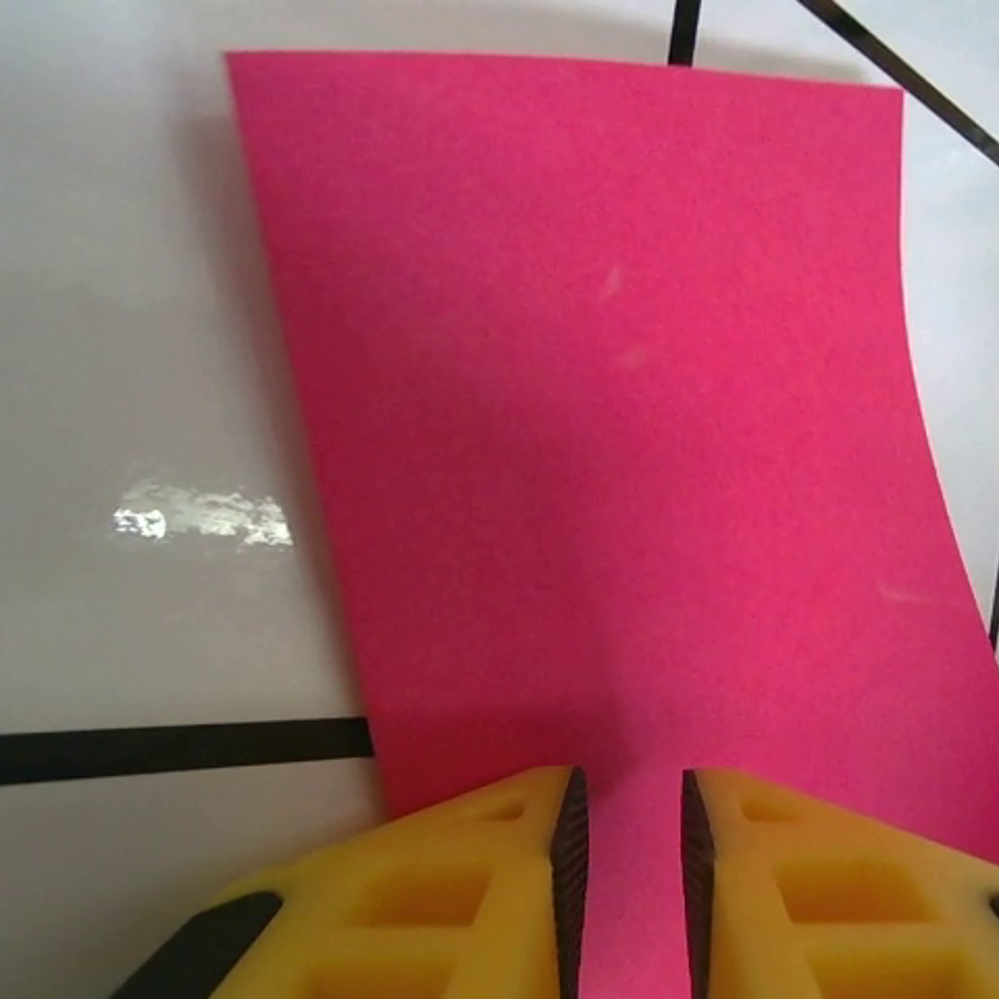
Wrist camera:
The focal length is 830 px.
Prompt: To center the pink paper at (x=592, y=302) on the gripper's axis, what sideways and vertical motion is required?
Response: left 0.005 m / up 0.052 m

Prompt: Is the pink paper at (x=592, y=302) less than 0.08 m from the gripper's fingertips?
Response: yes

